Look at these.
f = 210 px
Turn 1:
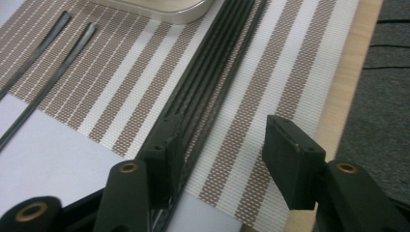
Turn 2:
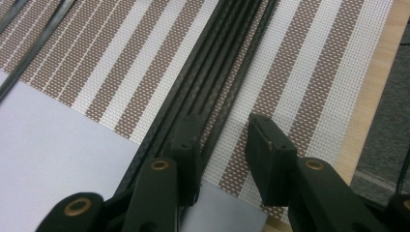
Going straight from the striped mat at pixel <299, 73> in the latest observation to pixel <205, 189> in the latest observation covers 8 cm.
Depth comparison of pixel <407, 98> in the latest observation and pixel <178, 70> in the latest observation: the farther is pixel <407, 98> in the latest observation.
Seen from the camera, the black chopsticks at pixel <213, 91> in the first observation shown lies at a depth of 15 cm.
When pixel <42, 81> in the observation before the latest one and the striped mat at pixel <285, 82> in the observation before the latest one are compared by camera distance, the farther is pixel <42, 81> in the observation before the latest one.
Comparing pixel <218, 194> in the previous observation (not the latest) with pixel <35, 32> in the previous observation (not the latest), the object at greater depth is pixel <35, 32> in the previous observation (not the latest).
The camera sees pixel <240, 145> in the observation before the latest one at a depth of 13 cm.
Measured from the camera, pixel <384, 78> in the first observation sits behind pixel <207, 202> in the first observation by 66 cm.
